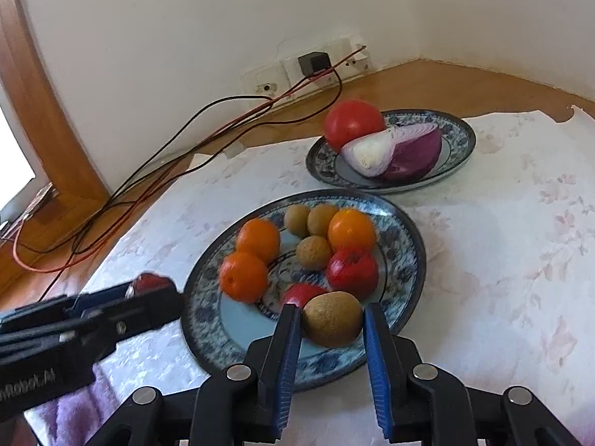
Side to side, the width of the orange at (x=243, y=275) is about 3.5cm.
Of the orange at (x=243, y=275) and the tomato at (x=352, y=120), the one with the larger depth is the tomato.
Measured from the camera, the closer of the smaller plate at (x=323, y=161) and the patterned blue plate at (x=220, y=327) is the patterned blue plate.
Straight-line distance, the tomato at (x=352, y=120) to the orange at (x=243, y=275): 19.5cm.
